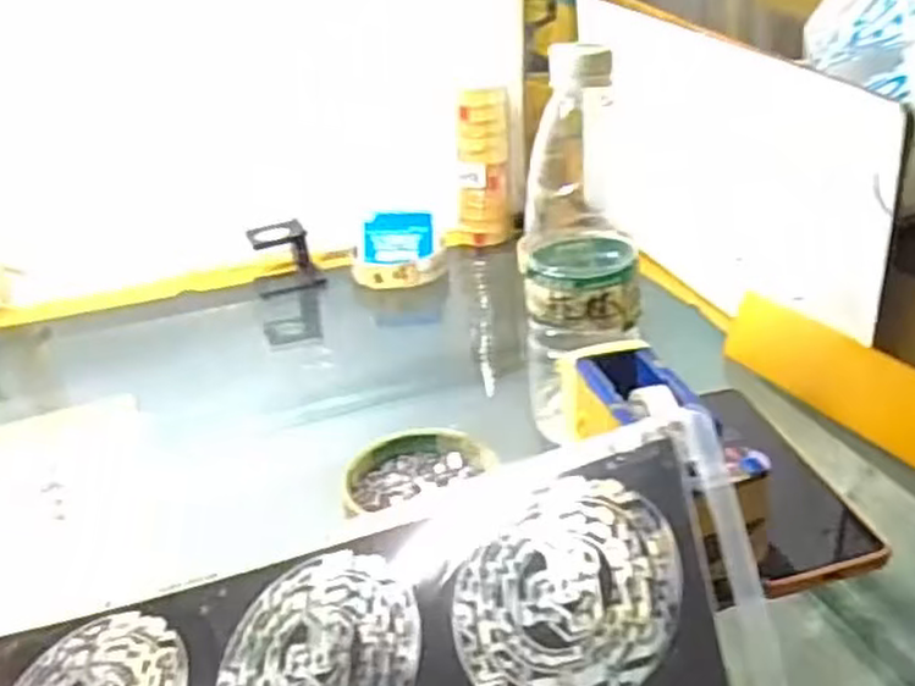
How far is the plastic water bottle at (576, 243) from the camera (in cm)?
49.3
